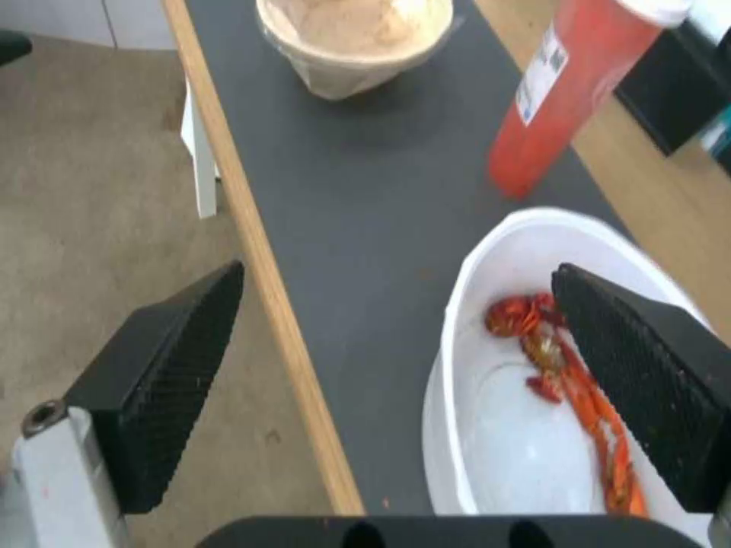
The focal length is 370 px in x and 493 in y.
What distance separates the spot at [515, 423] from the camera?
The depth is 30.5 cm.
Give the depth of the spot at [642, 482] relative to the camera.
The spot at [642, 482] sits about 28.1 cm away.
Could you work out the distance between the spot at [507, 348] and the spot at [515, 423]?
Around 4.9 cm.
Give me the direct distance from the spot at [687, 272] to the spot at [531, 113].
My estimate is 28.0 cm.
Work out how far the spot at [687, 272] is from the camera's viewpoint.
It's about 44.4 cm away.
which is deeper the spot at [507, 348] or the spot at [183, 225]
The spot at [183, 225], I'd say.
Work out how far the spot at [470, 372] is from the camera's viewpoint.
31.4 cm from the camera.
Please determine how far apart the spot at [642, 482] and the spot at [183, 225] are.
That's roughly 120.9 cm.
